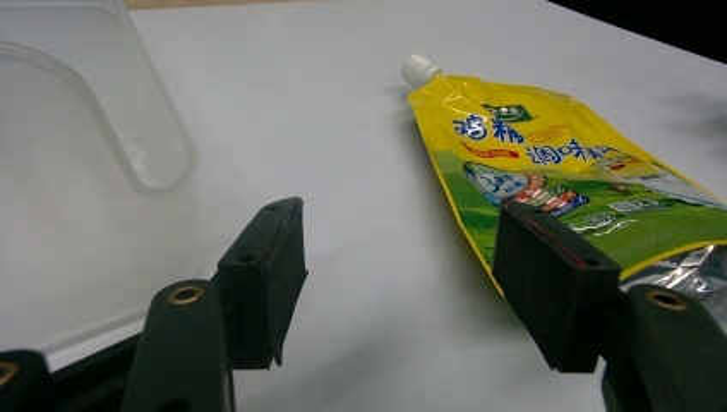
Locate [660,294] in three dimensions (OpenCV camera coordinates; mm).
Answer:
(52, 15, 64)

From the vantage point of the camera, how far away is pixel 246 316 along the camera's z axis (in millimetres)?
70

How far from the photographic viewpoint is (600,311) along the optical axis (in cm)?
6.8

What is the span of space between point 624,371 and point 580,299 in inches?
0.50

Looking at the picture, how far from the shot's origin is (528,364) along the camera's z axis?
0.127 m

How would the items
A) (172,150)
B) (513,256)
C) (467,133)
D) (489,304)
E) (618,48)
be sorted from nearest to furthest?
1. (513,256)
2. (489,304)
3. (172,150)
4. (467,133)
5. (618,48)

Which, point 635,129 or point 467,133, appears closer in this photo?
point 467,133

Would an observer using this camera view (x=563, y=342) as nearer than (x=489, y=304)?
Yes

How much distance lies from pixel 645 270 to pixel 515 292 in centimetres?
6.5

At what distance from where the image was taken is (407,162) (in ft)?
0.667

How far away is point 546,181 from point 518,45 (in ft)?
0.843

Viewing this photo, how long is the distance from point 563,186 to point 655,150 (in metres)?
0.142

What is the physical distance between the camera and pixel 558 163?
208mm

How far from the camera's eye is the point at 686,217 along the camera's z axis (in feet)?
0.427

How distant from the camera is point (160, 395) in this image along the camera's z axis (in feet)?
0.150

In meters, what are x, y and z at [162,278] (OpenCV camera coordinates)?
(-0.073, 0.027, 0.136)

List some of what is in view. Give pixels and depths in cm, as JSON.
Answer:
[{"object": "pouch", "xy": [547, 162], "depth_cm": 21.2}]

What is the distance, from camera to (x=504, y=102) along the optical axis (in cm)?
25.3
